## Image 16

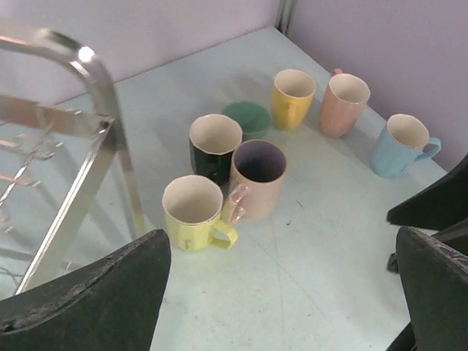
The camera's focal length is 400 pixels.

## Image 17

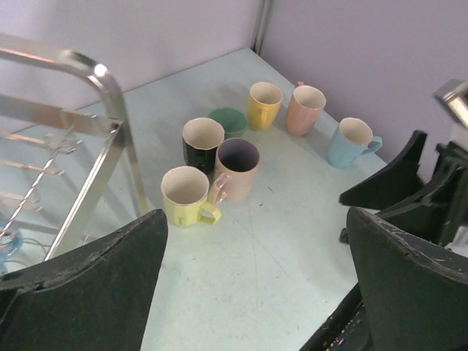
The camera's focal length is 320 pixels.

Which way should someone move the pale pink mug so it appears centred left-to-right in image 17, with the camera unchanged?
left

